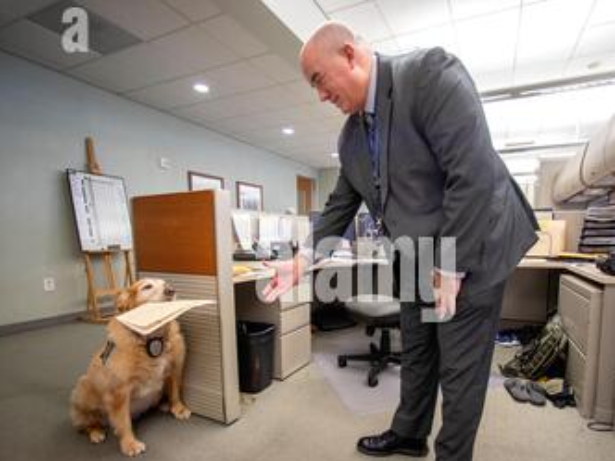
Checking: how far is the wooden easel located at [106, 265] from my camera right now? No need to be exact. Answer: The camera is 3.7m from the wooden easel located at [106, 265].
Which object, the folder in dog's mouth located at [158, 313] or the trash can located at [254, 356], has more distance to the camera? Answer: The trash can is deeper.
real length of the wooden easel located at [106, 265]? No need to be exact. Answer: 1.5m end to end.
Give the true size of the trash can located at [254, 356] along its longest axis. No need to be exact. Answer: My estimate is 0.3m.
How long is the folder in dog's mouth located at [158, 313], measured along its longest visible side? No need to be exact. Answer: 0.3m.
